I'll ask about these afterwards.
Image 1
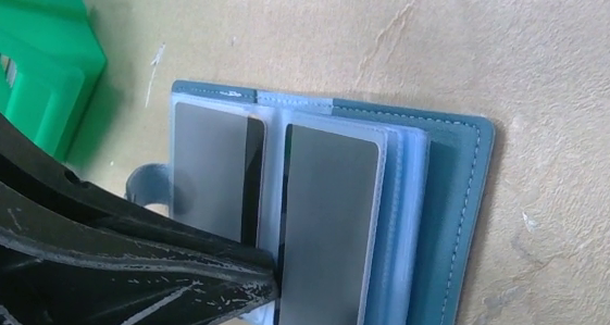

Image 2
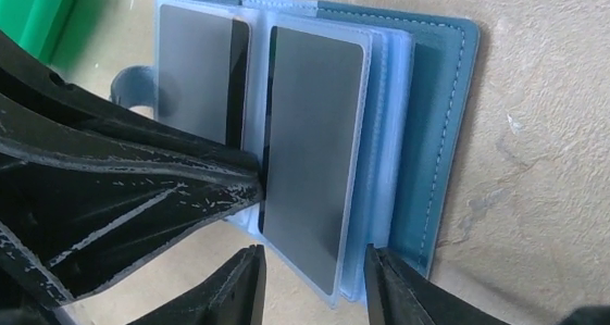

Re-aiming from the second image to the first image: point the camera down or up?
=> Up.
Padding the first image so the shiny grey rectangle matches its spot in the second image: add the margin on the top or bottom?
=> Bottom.
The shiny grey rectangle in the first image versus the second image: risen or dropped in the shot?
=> Dropped.
